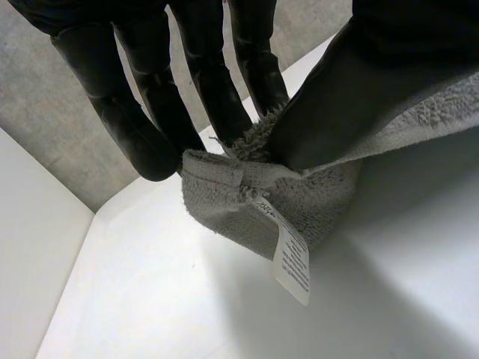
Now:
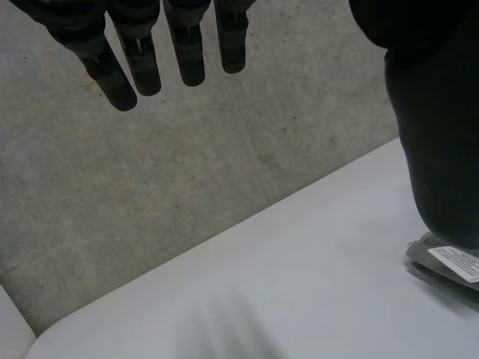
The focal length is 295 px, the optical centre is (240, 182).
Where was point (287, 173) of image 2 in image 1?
[299, 31]
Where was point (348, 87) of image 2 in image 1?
out of view
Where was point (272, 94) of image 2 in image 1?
out of view
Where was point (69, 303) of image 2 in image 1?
[113, 185]
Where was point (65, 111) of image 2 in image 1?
out of view
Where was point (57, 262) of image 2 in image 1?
[92, 150]
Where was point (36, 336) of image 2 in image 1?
[94, 213]
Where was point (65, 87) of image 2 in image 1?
out of view
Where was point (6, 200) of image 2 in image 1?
[28, 97]
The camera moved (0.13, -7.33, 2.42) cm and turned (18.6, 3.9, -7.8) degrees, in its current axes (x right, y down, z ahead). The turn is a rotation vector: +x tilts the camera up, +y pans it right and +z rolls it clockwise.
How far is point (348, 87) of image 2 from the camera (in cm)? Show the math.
Same point in image 1: out of view, so can't triangulate
Estimated depth ≈ 75.5 cm
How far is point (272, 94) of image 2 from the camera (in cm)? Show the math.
Same point in image 1: out of view, so can't triangulate
Estimated depth ≈ 69.6 cm
